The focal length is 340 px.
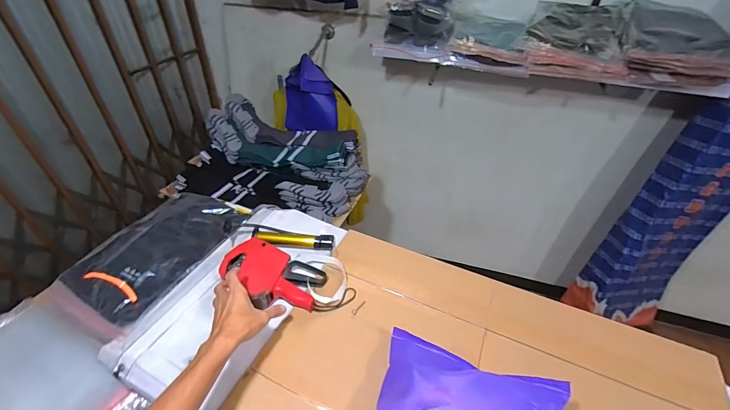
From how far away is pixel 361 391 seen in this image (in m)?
0.571

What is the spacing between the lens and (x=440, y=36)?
4.273 feet

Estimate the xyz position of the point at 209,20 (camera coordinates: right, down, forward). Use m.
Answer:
(-0.782, -0.929, 1.714)

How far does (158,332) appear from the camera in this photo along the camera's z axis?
24.90 inches

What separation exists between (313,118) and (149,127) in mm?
954

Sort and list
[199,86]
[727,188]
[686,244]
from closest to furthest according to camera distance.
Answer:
[727,188], [686,244], [199,86]

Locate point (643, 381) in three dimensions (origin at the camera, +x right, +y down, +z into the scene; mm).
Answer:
(474, 300, 578)

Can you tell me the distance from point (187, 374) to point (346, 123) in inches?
46.38

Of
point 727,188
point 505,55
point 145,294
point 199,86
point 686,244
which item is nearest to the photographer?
point 145,294

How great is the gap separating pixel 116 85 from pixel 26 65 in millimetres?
324

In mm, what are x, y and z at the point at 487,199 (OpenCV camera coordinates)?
(654, -31, 1815)

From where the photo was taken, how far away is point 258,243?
771 mm

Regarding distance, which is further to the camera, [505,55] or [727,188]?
[727,188]

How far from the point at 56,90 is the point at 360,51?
1285 millimetres

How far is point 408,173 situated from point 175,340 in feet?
4.623

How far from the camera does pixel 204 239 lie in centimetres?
84.8

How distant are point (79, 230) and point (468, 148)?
6.258 feet

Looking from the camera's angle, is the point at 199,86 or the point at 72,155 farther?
the point at 199,86

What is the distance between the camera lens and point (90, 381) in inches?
25.39

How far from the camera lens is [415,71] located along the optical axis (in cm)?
153.6

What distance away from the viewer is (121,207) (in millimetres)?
1762

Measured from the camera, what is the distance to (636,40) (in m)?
1.069

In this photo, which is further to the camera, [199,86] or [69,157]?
[199,86]
